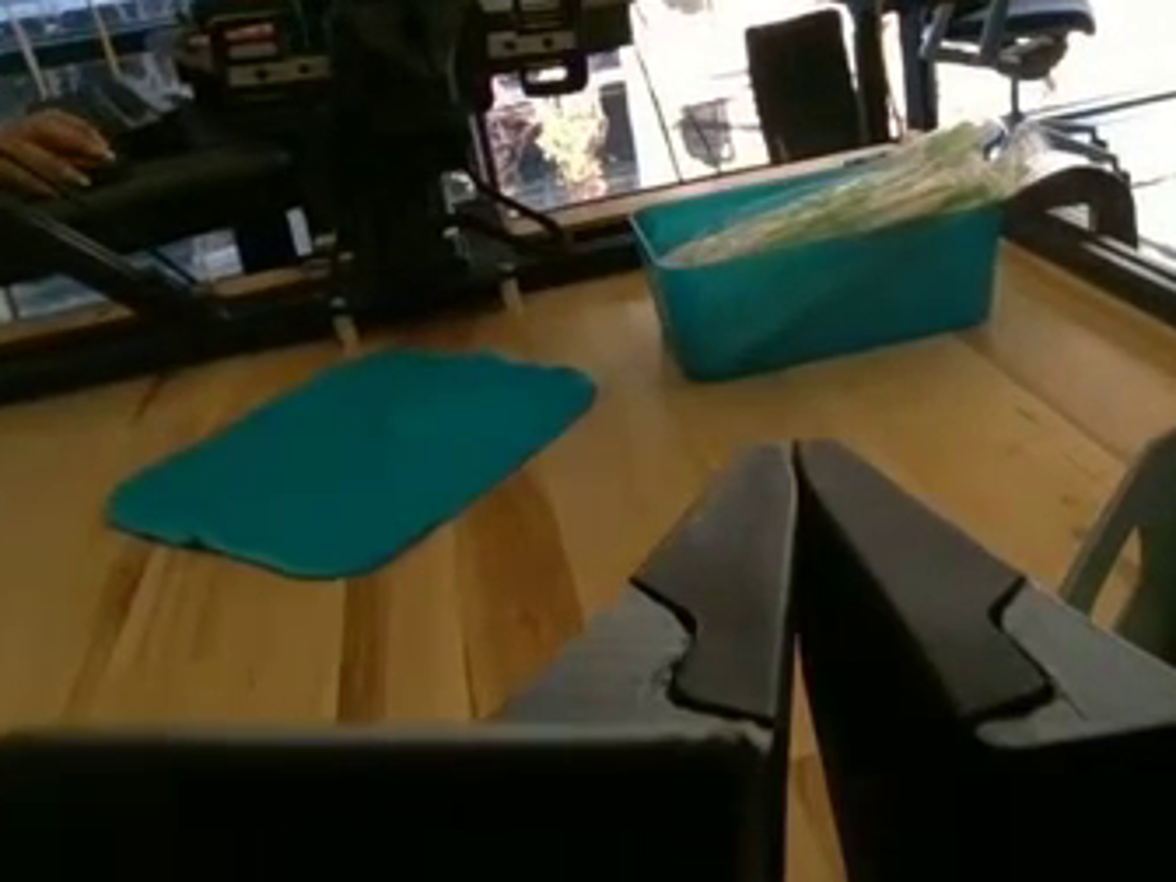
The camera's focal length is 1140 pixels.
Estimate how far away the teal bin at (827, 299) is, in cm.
58.3
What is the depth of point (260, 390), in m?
0.655
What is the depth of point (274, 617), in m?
0.437
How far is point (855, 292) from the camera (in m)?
0.581
